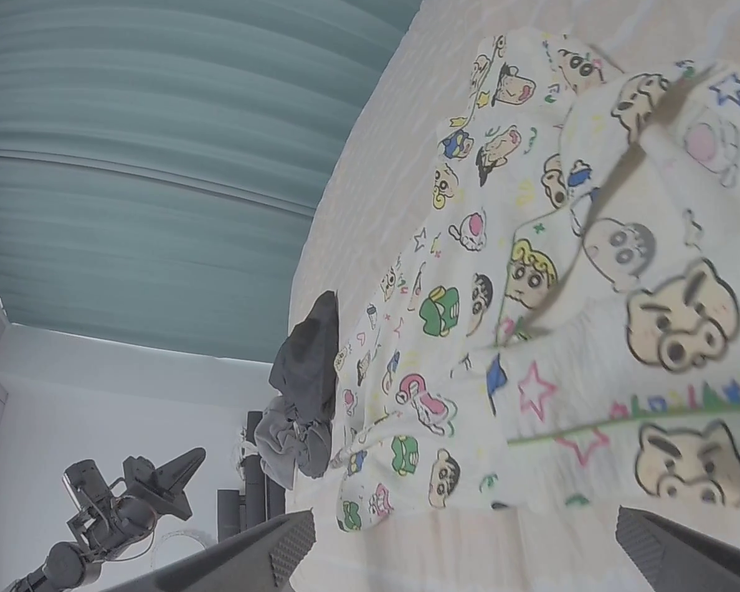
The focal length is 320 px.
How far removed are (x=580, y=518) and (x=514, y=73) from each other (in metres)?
0.348

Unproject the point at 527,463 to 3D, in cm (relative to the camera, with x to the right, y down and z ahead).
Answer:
(7.3, 8.0, 12.8)

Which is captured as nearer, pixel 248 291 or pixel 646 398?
pixel 646 398

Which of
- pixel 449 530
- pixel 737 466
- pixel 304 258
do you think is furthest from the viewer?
pixel 304 258

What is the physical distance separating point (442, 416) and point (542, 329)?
10.9 cm

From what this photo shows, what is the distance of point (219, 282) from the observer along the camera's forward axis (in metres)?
2.195

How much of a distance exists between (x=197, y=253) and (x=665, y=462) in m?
2.283

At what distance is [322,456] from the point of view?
585 mm

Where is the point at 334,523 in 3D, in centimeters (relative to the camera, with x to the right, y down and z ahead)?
(-8.6, 40.2, 50.4)

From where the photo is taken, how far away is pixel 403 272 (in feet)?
1.311

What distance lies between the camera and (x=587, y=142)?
6.53 inches

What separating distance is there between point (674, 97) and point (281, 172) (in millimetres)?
1767

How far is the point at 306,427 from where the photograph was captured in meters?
0.663

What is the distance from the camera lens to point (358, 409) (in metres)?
0.462

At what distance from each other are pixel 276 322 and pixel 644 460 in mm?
2607

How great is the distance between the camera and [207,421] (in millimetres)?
2451

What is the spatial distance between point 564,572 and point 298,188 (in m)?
1.863

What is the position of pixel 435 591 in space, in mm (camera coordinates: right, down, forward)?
(44, 267, 215)

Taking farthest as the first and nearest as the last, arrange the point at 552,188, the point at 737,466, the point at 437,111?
1. the point at 437,111
2. the point at 552,188
3. the point at 737,466

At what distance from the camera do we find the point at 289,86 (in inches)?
54.21

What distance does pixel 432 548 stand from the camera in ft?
0.770

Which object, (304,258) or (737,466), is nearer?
(737,466)

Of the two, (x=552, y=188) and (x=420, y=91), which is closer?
(x=552, y=188)
